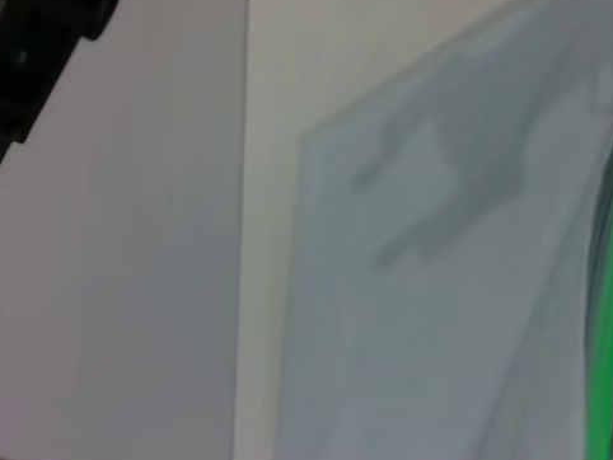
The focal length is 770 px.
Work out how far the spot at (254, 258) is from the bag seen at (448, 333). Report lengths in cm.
18.2
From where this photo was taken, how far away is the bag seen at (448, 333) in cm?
31.7
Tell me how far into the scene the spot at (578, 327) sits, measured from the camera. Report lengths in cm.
26.9
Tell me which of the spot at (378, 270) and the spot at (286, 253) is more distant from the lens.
spot at (286, 253)
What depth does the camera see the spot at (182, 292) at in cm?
44.7
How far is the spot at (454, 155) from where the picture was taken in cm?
35.4
